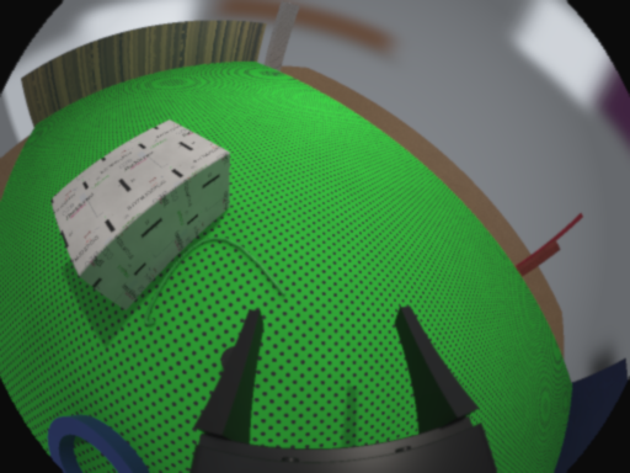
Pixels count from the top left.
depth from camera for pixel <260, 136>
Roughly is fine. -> Around 32 cm.
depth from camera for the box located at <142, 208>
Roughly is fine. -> Around 11 cm.
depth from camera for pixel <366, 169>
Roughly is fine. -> Around 35 cm.
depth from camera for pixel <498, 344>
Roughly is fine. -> Around 22 cm.
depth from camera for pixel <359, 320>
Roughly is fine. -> Around 19 cm.
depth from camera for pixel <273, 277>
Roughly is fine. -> Around 19 cm.
